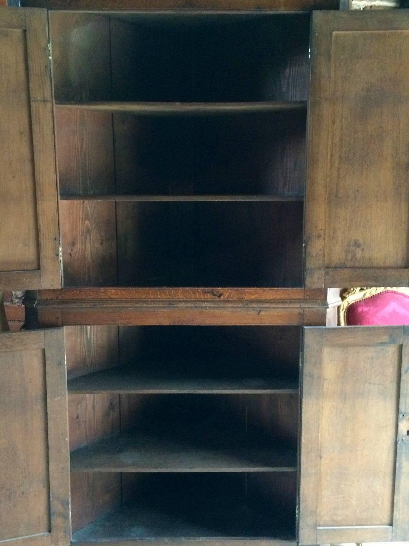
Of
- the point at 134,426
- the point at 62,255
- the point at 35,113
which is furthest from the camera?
the point at 134,426

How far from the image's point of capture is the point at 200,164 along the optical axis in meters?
2.16

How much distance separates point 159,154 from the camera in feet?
6.97

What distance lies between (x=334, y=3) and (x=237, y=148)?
608mm

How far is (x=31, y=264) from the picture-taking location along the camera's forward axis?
162 centimetres

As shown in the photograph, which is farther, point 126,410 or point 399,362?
point 126,410

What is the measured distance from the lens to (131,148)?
6.64 ft

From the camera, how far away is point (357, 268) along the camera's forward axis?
166 cm

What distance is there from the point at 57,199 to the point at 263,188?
0.76 meters

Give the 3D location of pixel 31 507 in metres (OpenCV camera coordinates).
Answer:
(-0.55, 0.75, 1.70)

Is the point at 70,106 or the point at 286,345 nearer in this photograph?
the point at 70,106

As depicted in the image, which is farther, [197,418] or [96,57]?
[197,418]

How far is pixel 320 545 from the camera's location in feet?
6.08

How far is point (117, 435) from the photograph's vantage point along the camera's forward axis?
2069 millimetres

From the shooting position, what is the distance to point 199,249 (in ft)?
7.27

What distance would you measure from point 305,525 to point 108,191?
1.32 meters

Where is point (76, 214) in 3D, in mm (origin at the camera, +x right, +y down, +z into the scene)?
(-438, -199, 1863)

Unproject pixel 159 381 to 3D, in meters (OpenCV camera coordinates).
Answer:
(-0.16, 0.37, 1.85)

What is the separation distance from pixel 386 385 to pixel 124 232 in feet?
3.47

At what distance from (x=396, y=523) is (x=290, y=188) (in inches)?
45.4

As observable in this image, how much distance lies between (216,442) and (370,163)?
111 centimetres

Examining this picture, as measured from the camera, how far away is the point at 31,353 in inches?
65.2

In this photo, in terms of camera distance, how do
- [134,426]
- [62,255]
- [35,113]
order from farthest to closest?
[134,426]
[62,255]
[35,113]
